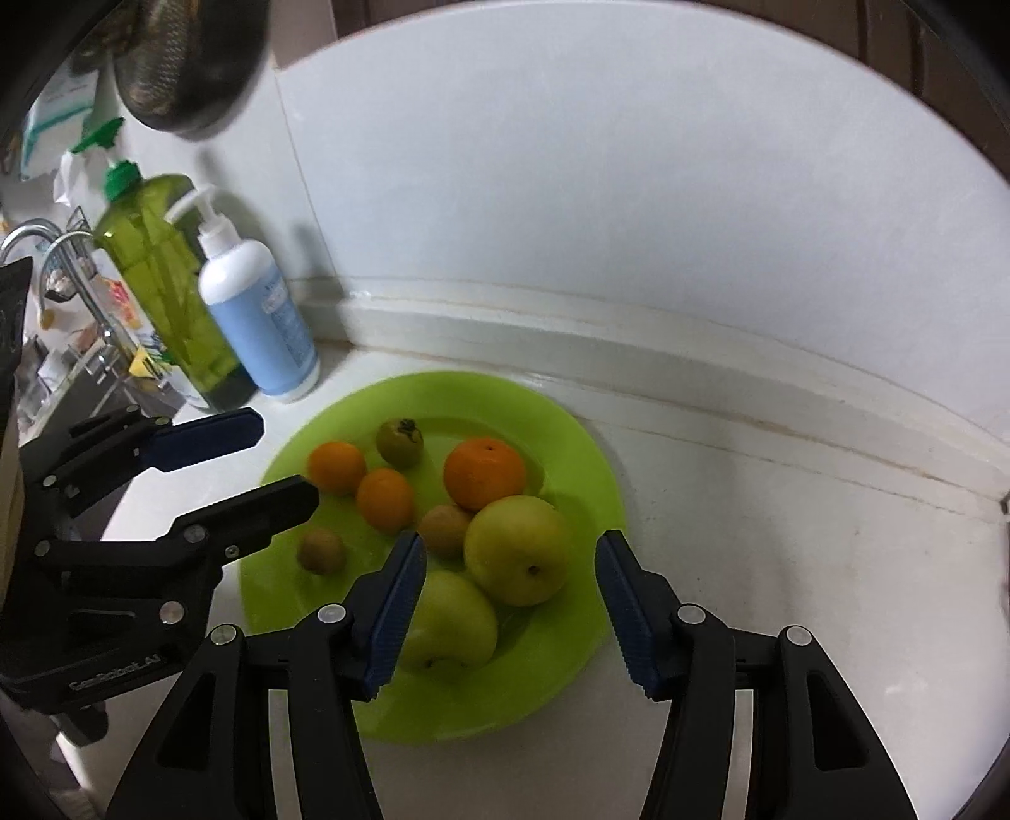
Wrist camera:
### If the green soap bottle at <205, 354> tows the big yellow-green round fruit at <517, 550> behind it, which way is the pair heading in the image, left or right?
left

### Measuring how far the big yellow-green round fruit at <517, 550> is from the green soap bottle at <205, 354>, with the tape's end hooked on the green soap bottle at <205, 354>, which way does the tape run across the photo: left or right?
right

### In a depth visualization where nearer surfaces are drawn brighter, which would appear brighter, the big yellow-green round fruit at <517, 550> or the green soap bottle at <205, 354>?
the big yellow-green round fruit

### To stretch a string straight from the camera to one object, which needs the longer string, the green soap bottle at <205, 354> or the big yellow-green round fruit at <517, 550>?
the green soap bottle

